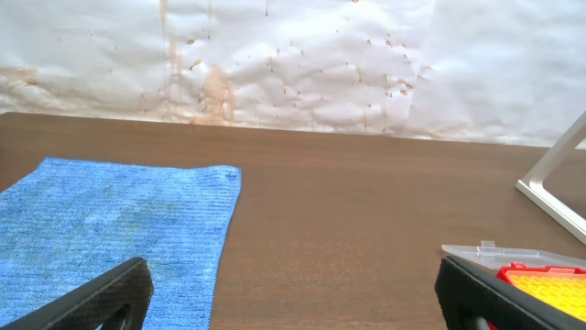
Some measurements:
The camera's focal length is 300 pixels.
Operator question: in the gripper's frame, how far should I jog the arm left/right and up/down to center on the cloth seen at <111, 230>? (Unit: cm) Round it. left by 21, down by 14
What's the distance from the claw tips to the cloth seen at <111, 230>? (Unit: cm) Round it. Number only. 31
